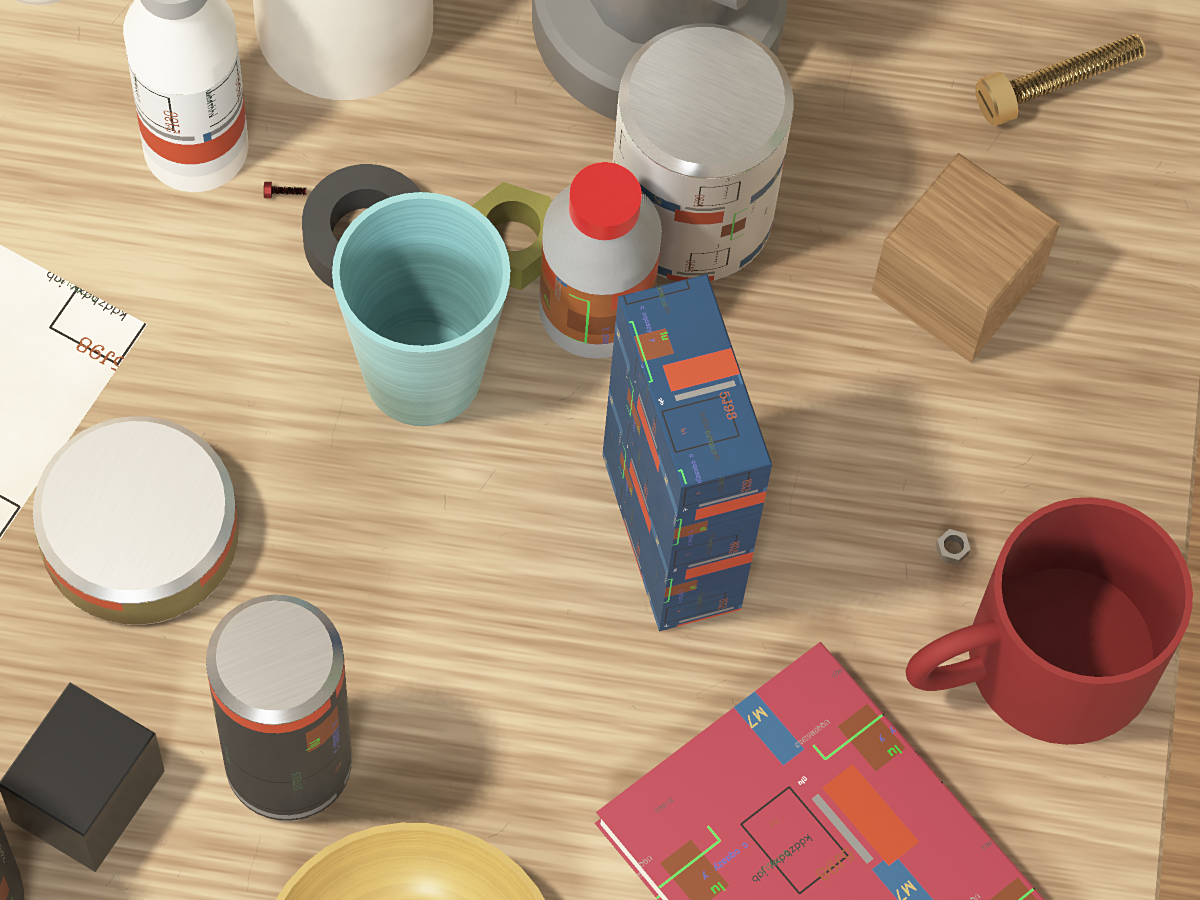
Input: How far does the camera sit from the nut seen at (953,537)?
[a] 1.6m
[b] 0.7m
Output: a
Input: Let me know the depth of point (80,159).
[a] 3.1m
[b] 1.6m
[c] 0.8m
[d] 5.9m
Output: b
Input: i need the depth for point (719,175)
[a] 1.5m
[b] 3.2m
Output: a
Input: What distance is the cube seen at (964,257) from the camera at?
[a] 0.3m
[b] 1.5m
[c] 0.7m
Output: b
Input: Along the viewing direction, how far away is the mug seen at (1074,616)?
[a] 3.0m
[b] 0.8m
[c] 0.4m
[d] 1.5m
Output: d
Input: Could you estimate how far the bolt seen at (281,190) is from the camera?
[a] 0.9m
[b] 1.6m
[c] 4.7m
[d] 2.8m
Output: b
